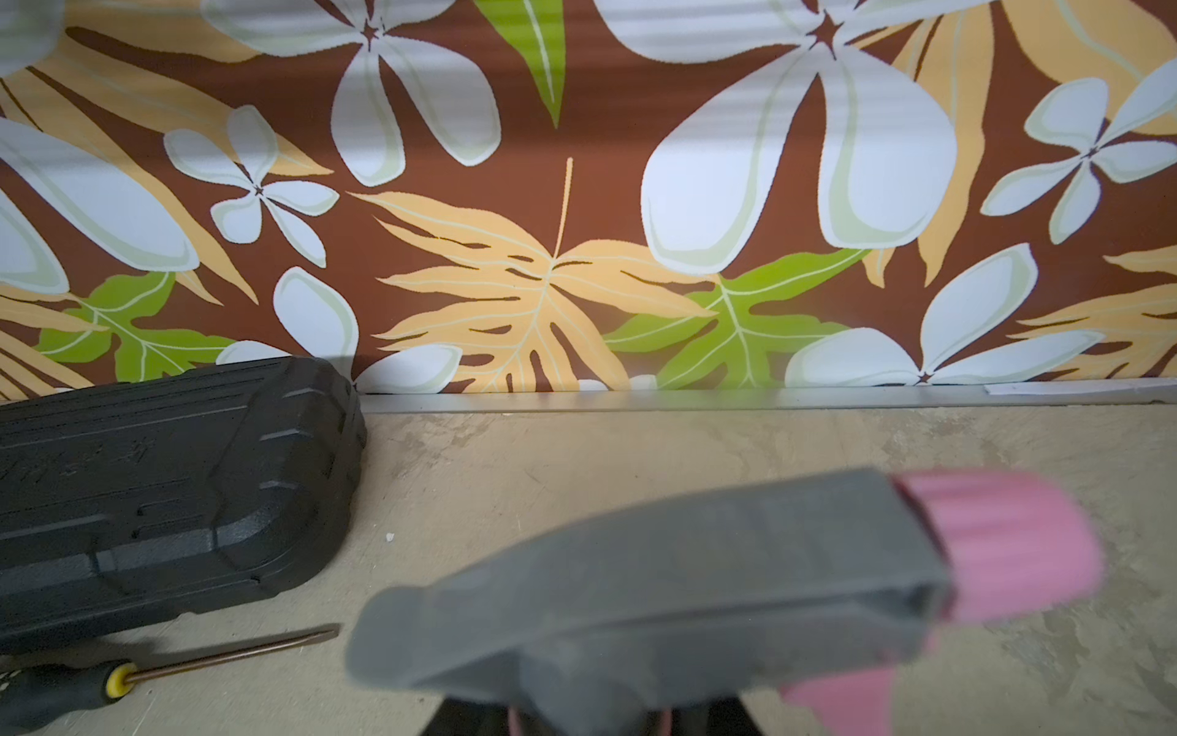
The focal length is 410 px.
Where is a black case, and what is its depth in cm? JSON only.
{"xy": [178, 486], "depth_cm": 21.5}
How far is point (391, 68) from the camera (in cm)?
22.3
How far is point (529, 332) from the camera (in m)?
0.334
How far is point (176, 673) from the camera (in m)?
0.213
